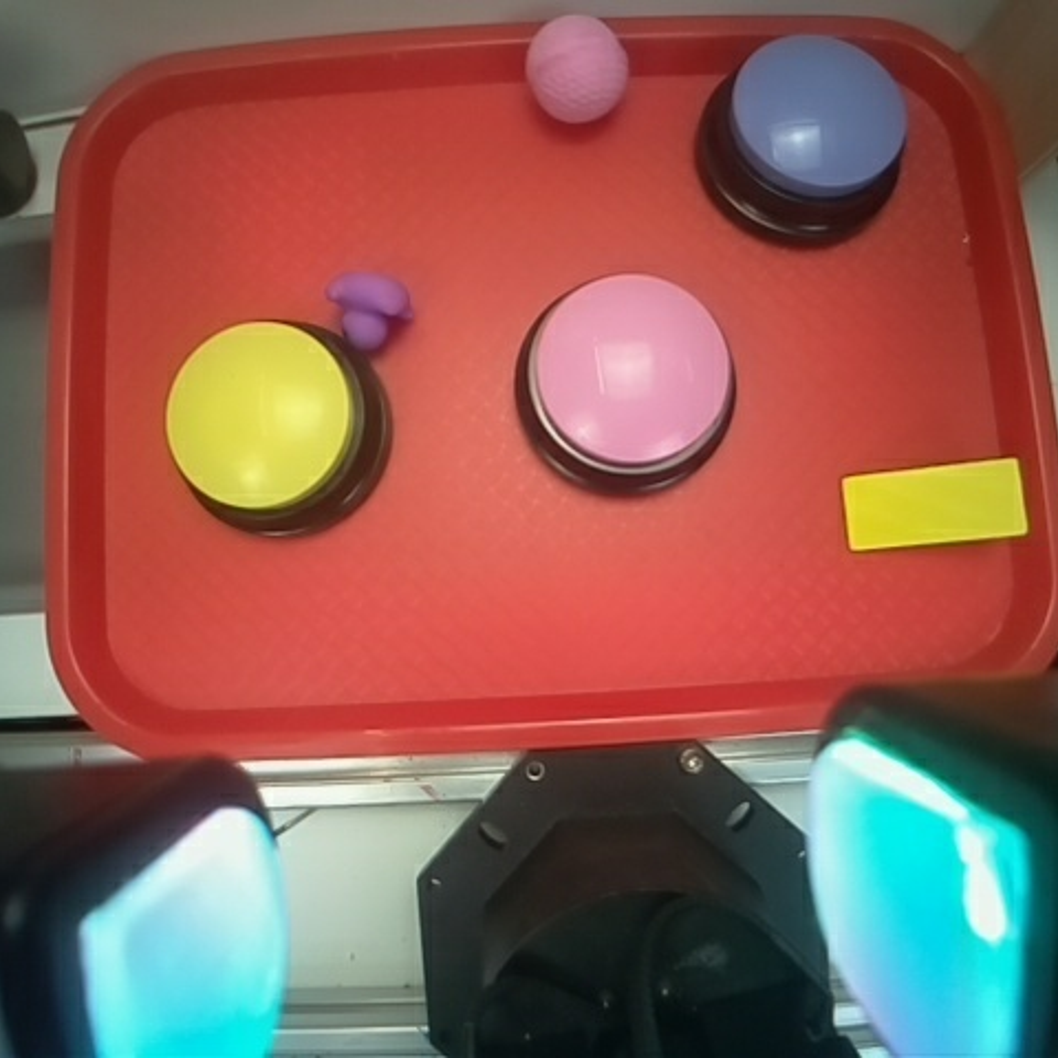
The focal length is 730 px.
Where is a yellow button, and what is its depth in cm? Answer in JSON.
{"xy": [265, 422], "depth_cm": 26.2}
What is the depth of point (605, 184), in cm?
31.0
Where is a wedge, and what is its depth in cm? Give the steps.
Pixel: (937, 503)
Opposite edges: (846, 514), (1024, 496)
Size in the image = sqrt((1024 - 846)^2 + (514 - 496)^2) = 179 px
Physical size: about 6.7 cm
Distance from the camera = focal length * physical size / size in the image = 730 * 6.7 / 179 = 27.3 cm
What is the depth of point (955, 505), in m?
0.28
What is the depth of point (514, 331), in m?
0.30
